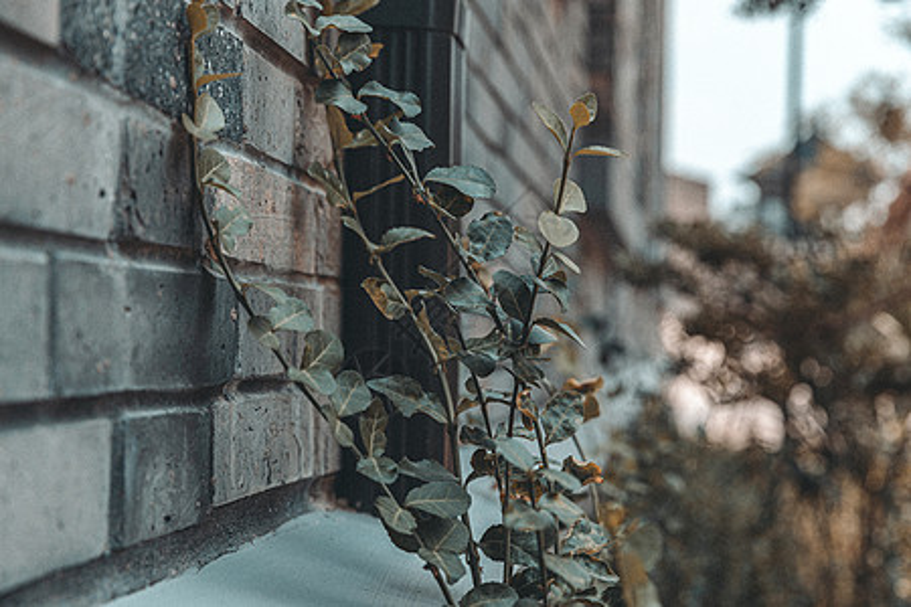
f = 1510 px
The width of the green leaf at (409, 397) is 0.9 inches.
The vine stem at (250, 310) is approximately 0.1 inches in width.
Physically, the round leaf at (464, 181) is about 1.8 inches in length.
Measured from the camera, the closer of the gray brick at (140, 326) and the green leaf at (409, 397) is the gray brick.
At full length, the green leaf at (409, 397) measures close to 2.2 inches.
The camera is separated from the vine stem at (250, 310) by 37.3 inches.
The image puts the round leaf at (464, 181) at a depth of 40.1 inches.
